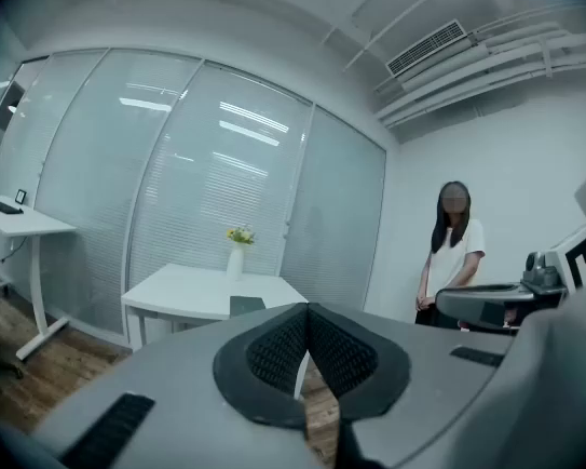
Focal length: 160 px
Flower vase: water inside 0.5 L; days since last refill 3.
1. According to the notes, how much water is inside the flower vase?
The flower vase has 0.5 L of water inside.
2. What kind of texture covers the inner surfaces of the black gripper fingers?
A grid-like, textured pattern
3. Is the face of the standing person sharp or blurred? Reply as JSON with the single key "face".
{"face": "blurred"}
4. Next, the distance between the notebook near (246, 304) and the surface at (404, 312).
1.62 meters
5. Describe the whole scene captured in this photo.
A wide-angle view shows a room with white walls, a wooden floor and a row of glass partitions with blinds. A white table holding a vase of flowers stands near the glass, and a person with long dark hair stands to the right. Black gripper fingers and grey robot parts fill the foreground.
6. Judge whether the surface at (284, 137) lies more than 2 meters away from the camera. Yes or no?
no
